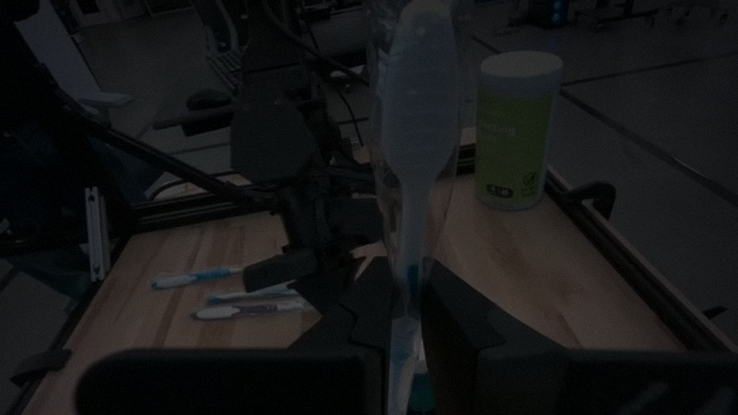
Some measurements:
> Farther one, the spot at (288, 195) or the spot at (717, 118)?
the spot at (717, 118)
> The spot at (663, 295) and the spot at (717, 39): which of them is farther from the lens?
the spot at (717, 39)
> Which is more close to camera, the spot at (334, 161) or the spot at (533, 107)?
the spot at (533, 107)
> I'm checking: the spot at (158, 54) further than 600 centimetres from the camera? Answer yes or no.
no
